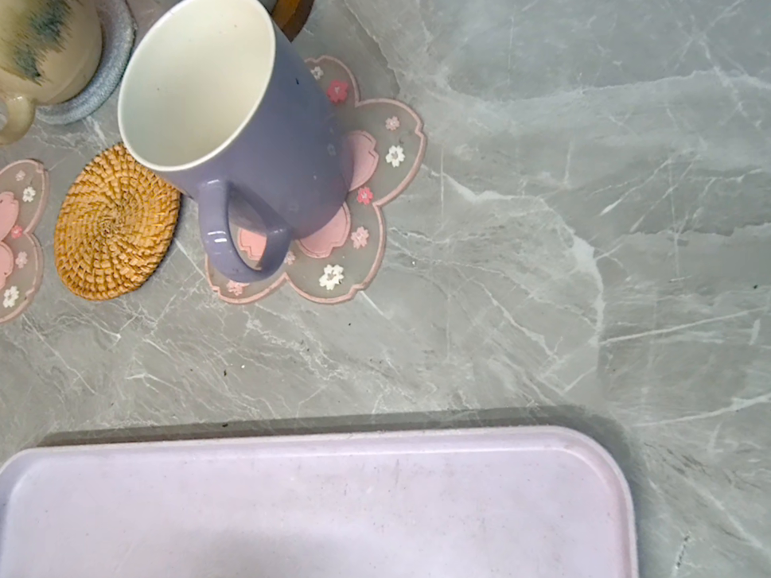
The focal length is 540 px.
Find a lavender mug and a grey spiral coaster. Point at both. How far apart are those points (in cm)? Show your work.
Lavender mug: pixel (274, 184), depth: about 26.0 cm
Grey spiral coaster: pixel (83, 105), depth: about 39.4 cm
Difference across the image: about 20.8 cm
Depth difference = 39.4 - 26.0 = 13.4 cm
Distance = sqrt(difference across the image^2 + depth difference^2) = sqrt(20.8^2 + 13.4^2) = 24.7 cm
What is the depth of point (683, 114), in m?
0.264
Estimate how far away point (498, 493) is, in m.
0.251
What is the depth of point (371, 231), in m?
0.304
